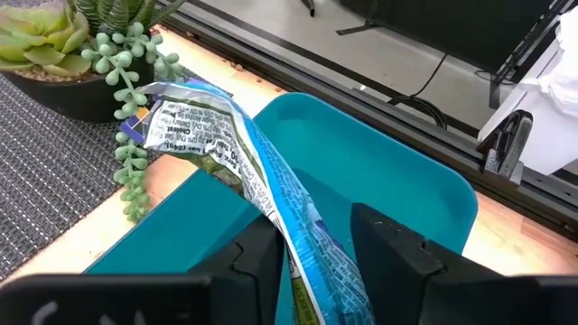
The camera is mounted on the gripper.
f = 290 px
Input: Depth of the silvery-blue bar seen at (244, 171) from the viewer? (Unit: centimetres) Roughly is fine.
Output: 9 centimetres
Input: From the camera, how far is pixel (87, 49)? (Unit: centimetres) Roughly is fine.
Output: 19 centimetres
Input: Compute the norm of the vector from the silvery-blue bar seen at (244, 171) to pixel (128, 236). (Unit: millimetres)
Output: 70 millimetres
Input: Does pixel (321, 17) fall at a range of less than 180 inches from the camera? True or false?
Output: true
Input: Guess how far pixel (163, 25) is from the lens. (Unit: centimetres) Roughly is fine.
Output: 33 centimetres
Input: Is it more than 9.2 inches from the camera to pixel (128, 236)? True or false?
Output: false
